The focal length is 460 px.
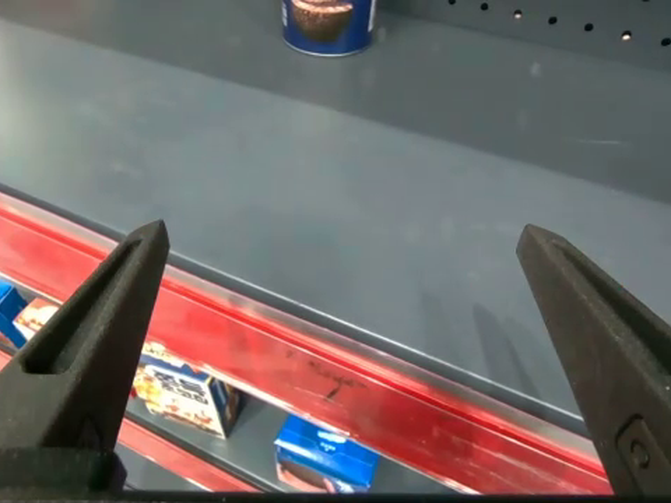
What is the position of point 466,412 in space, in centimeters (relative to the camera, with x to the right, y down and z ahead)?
(5.1, 6.4, 18.3)

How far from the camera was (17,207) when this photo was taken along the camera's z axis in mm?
228

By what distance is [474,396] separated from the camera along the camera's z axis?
0.184 meters

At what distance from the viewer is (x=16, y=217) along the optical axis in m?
0.228

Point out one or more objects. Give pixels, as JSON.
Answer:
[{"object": "grey shelf", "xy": [400, 182]}]

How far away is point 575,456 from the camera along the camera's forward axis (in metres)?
0.175

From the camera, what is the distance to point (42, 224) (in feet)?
0.736

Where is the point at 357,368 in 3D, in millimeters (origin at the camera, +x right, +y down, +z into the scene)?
(9, 49, 192)

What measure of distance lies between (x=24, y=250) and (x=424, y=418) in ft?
0.716

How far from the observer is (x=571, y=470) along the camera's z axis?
17.7cm

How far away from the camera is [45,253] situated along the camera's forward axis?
0.756ft

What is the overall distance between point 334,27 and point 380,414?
0.271 m

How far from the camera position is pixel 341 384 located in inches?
7.83

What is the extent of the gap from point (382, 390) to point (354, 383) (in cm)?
1.2
